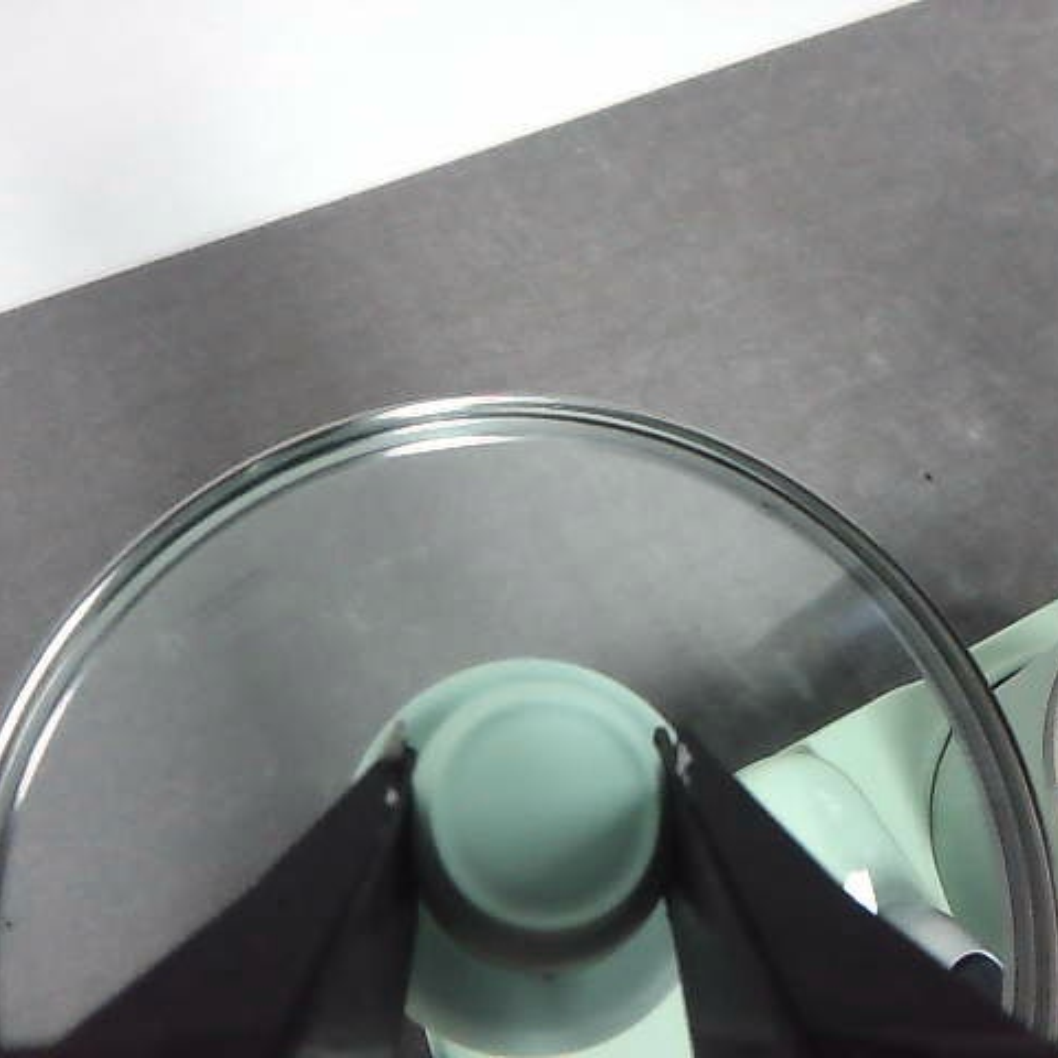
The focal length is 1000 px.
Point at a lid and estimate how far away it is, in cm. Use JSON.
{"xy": [616, 556], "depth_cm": 46.9}
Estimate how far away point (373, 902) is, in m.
0.093
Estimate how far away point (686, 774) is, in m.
0.107
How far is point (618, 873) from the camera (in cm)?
10.2
